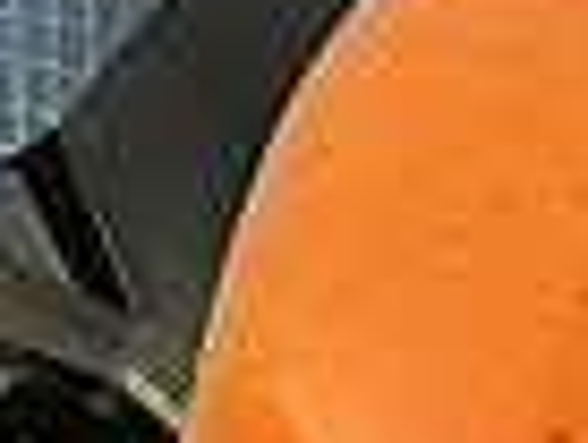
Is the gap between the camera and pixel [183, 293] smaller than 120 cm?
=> yes
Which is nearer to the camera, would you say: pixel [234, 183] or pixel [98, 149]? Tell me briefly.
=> Pixel [234, 183].
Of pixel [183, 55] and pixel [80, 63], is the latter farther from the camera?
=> yes
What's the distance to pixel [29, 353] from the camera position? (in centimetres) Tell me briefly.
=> I'd estimate 31.5 cm.
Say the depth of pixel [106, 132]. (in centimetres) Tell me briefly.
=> 54.9 cm from the camera.
